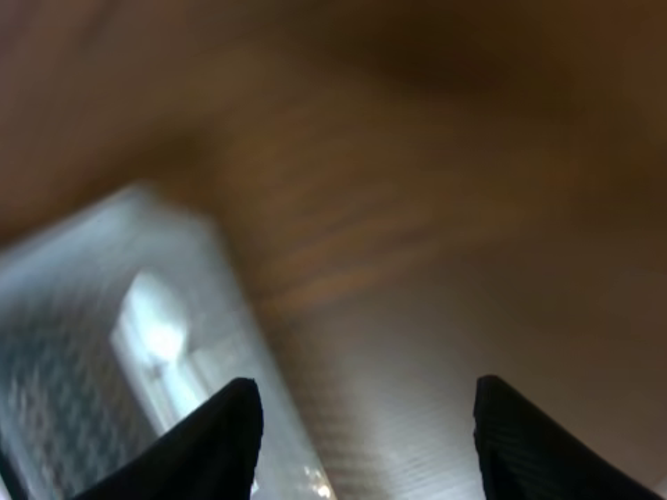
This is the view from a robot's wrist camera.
What is the depth separation between the surface at [613, 129] and the surface at [138, 279], the farther of the two? (in cm)

The gap is 5.0 centimetres.

Camera distance of the surface at [475, 190]? (in cm)

Approximately 29.3 centimetres.

Are the camera and the surface at [206, 202] separated by more than 50 centimetres? Answer yes or no.

No

How far back from the lens is the surface at [168, 261]? (in cm)

Estimated at 32.5 centimetres.

